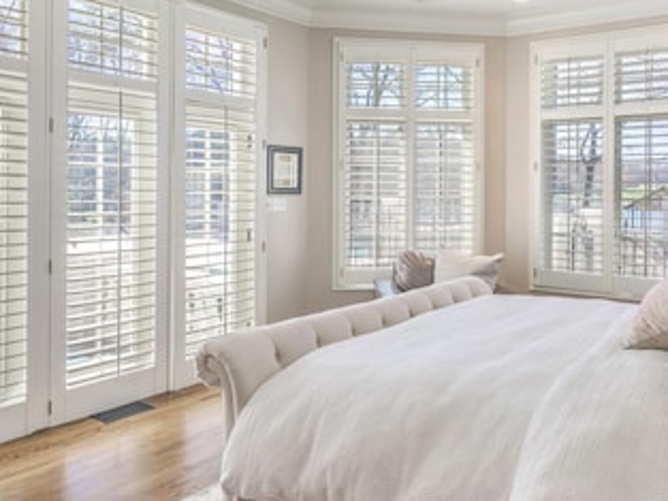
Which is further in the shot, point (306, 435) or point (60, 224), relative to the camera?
point (60, 224)

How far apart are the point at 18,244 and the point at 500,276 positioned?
142 inches

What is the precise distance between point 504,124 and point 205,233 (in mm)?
2652

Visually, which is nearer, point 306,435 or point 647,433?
point 647,433

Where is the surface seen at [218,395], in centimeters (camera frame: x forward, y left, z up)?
(405, 71, -90)

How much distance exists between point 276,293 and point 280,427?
303 cm

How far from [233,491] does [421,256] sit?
2.98 m

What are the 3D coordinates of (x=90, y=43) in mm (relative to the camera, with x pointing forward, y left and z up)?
(3502, 1375, 1187)

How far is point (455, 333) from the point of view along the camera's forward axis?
2378 millimetres

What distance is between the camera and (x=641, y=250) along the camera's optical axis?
455 cm

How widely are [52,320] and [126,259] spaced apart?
1.74 feet

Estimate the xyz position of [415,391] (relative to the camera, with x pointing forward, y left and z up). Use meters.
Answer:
(1.77, -0.23, -0.39)

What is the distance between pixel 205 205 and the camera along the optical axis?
4247 mm

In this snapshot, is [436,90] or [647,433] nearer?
[647,433]

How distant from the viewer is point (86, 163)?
11.6 feet

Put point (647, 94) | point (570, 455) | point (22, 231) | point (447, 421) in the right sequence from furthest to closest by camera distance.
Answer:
point (647, 94)
point (22, 231)
point (447, 421)
point (570, 455)

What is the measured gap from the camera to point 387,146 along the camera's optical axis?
5.04 metres

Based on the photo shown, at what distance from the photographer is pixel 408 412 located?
1.71 m

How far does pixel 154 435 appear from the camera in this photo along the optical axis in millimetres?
3469

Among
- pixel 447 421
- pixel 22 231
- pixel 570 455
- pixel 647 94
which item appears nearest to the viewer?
pixel 570 455

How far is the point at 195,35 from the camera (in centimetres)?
407

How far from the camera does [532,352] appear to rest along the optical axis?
2086 millimetres

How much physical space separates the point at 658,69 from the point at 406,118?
6.42 ft
